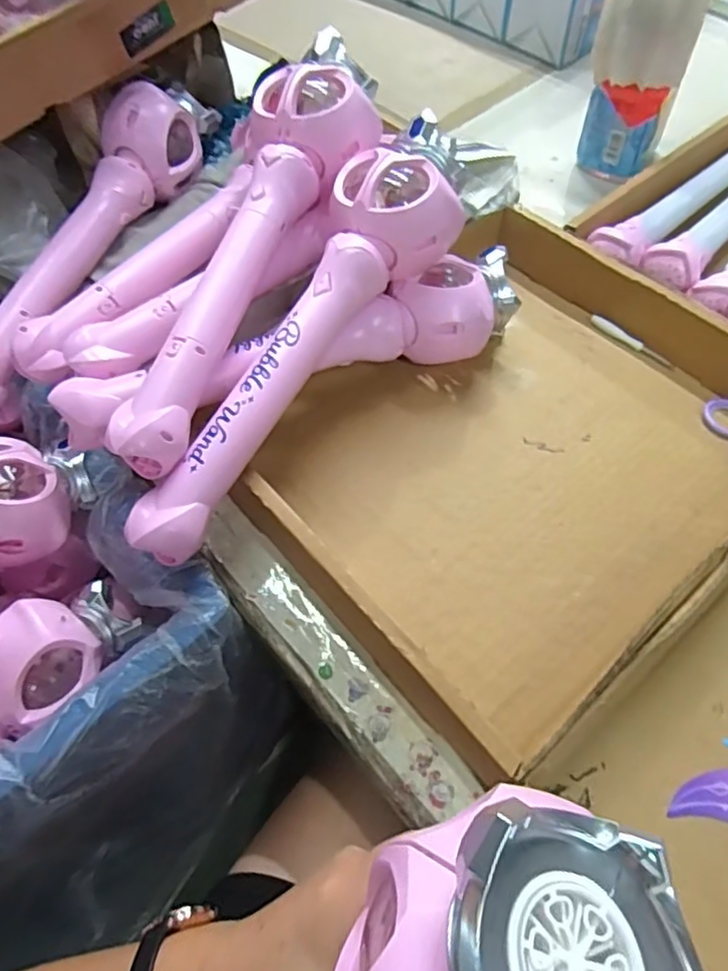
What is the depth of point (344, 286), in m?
0.396
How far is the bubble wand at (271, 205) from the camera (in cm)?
43.6
